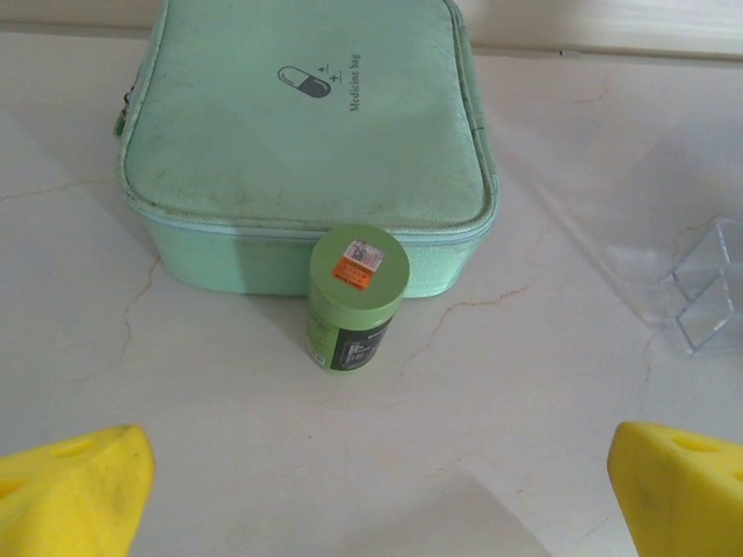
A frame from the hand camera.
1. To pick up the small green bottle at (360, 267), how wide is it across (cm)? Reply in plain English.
To fit around the small green bottle at (360, 267), the fingers should spread 4.4 centimeters.
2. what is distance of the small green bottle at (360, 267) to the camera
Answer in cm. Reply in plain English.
Along the camera's viewing axis, the small green bottle at (360, 267) is 22.0 centimeters out.
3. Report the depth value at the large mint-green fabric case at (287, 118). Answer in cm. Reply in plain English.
The large mint-green fabric case at (287, 118) sits 27.7 centimeters from the camera.
